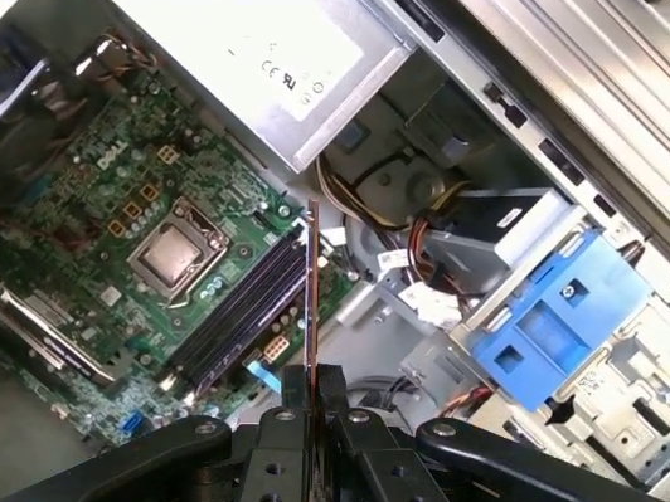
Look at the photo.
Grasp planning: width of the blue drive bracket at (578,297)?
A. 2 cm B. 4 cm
B
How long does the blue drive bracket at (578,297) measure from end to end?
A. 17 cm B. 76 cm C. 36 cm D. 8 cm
D
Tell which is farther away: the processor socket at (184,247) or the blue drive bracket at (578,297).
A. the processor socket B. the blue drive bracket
A
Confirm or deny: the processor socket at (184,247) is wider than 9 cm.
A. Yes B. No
B
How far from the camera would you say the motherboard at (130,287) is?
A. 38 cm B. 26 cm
A
